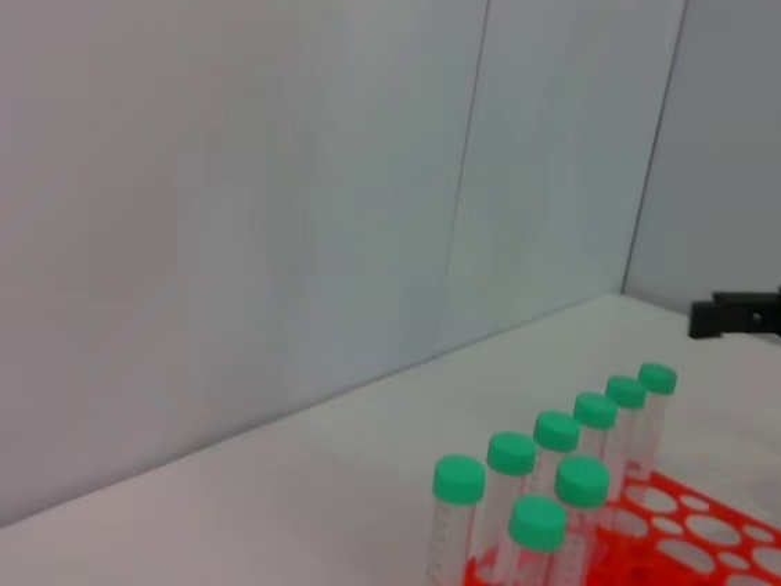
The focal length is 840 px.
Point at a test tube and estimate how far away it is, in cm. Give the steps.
Position in the image: (460, 475)
Edge pixels: (432, 519), (473, 524)
Apparent size = sqrt((473 - 432)**2 + (524 - 519)**2) = 41 px
Actual size ~ 1.6 cm
Distance from the camera = focal length * actual size / apparent size = 840 * 1.6 / 41 = 32.8 cm
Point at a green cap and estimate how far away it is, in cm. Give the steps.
Position in the image: (536, 529)
Edge pixels: (511, 517), (565, 528)
Apparent size = sqrt((565 - 511)**2 + (528 - 517)**2) = 55 px
Actual size ~ 1.9 cm
Distance from the camera = focal length * actual size / apparent size = 840 * 1.9 / 55 = 29.0 cm
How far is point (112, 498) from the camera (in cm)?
47.4
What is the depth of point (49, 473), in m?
0.463
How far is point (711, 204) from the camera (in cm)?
97.8
